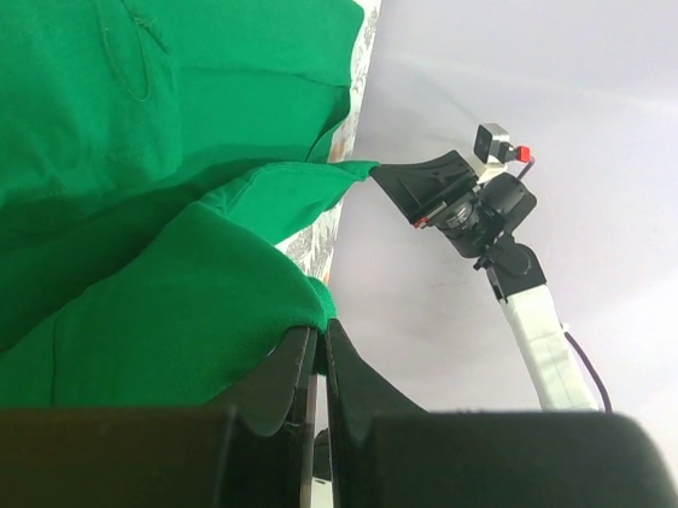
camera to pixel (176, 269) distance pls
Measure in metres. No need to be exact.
0.20 metres.
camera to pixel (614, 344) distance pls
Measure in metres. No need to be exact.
0.78 metres.
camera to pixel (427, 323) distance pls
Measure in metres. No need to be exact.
0.86 metres.
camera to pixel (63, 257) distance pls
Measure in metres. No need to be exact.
0.22 metres.
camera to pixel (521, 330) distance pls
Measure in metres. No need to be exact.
0.62 metres.
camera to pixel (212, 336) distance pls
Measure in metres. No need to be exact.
0.16 metres.
